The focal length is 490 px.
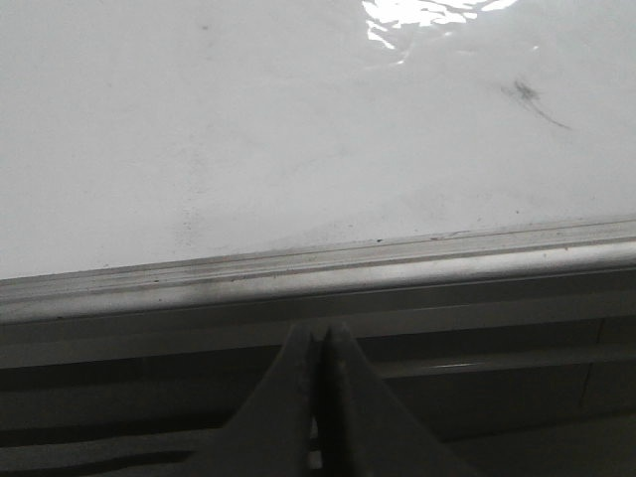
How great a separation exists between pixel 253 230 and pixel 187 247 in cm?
3.1

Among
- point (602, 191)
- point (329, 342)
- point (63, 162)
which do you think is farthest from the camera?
point (63, 162)

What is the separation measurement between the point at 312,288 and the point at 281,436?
140 millimetres

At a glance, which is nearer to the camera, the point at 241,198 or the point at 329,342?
the point at 329,342

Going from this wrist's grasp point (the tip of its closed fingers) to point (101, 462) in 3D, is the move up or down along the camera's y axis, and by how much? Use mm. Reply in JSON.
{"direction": "down", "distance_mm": 148}

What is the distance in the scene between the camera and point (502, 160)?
0.682 ft

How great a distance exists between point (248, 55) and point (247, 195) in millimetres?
64

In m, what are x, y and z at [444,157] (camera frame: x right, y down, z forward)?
(0.054, -0.026, 0.211)

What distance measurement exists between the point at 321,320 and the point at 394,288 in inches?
1.44

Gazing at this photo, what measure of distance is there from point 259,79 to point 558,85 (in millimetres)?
128

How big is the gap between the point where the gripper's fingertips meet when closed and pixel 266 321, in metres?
0.106

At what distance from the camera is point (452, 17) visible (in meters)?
0.214

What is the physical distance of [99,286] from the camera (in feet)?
0.727

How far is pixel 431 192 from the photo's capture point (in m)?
0.210

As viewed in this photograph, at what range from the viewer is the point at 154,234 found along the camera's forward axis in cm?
22.1

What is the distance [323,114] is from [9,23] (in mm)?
157

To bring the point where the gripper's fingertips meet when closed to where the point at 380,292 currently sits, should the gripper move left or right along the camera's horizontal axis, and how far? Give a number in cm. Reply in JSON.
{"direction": "right", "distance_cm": 2.6}

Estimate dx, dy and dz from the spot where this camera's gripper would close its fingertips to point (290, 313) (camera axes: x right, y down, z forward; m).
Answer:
(-0.012, 0.009, 0.099)

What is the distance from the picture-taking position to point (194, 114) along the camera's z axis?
0.223m

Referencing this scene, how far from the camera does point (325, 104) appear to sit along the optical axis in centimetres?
21.7

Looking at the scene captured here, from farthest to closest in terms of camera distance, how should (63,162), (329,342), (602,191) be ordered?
(63,162)
(602,191)
(329,342)

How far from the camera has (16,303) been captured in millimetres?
225

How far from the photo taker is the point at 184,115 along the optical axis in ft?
0.733

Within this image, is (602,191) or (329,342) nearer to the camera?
(329,342)

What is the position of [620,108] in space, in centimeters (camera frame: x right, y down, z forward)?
(12.5, -4.5, 20.4)

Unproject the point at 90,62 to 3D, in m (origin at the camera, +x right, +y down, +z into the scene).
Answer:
(-0.106, -0.073, 0.229)

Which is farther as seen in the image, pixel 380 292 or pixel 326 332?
pixel 380 292
